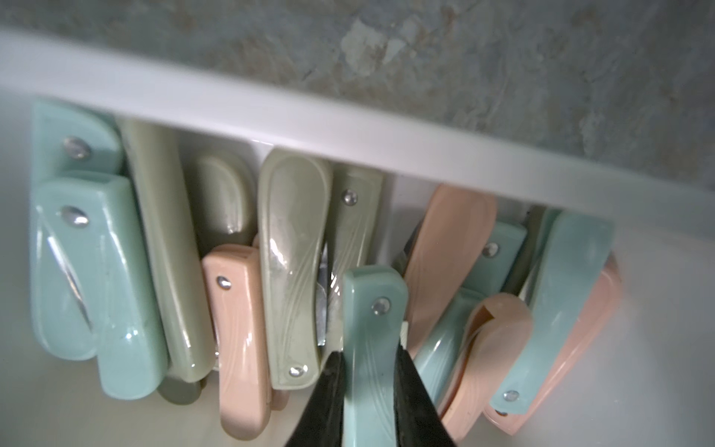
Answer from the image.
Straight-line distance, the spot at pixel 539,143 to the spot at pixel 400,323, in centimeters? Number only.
8.0
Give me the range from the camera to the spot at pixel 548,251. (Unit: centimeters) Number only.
8.9
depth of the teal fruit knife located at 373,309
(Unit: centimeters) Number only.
8.4
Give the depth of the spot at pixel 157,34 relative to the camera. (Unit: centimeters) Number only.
7.8
